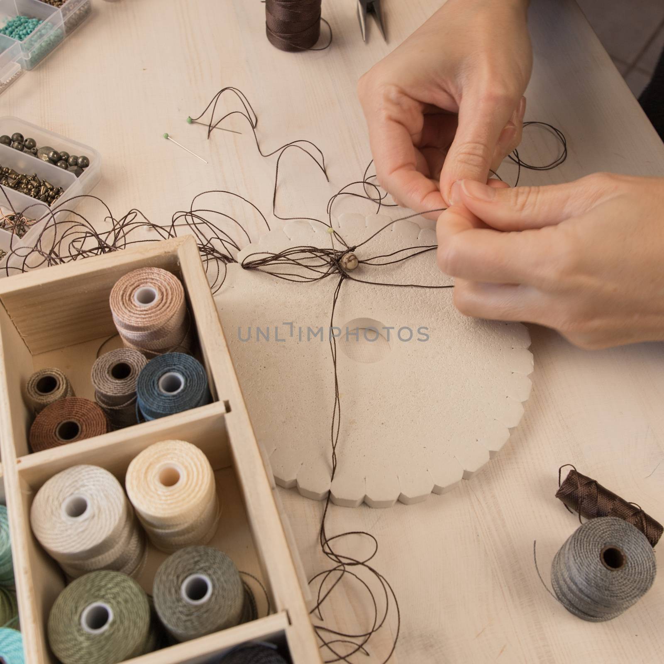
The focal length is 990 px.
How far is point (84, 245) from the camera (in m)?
0.539
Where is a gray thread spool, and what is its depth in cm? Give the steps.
Location: (603, 570)
Edge pixels: (563, 606), (641, 533)
Span in the image = sqrt((641 - 563)^2 + (606 - 533)^2) = 107 px
Actual span: about 4.7 cm
Depth = focal length * actual span / span in the image = 990 * 4.7 / 107 = 43.5 cm
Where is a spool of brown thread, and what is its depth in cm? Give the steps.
Location: (67, 423)
Edge pixels: (29, 436), (103, 412)
Span in the image = sqrt((103 - 29)^2 + (436 - 412)^2) = 78 px
Actual span: about 3.4 cm
Depth = focal length * actual span / span in the image = 990 * 3.4 / 78 = 43.2 cm
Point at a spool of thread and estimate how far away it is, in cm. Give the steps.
Location: (88, 523)
Edge pixels: (46, 483), (140, 572)
Span in the image = sqrt((140 - 46)^2 + (572 - 483)^2) = 129 px
Actual span: about 5.2 cm
Depth = focal length * actual span / span in the image = 990 * 5.2 / 129 = 39.9 cm
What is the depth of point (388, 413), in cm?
48.6
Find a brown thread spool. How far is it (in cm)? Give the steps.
Location: (151, 312)
Edge pixels: (130, 272), (172, 352)
Span in the image = sqrt((172 - 130)^2 + (352 - 272)^2) = 90 px
Actual span: about 4.0 cm
Depth = focal length * actual span / span in the image = 990 * 4.0 / 90 = 44.0 cm
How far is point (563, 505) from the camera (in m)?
0.472
